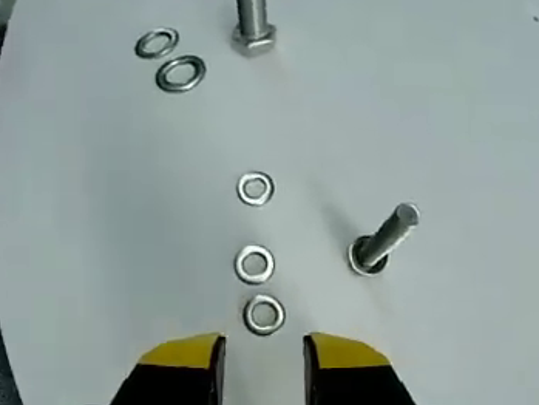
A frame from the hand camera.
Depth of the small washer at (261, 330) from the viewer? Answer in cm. 14.2 centimetres
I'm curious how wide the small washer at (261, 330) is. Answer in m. 0.019 metres
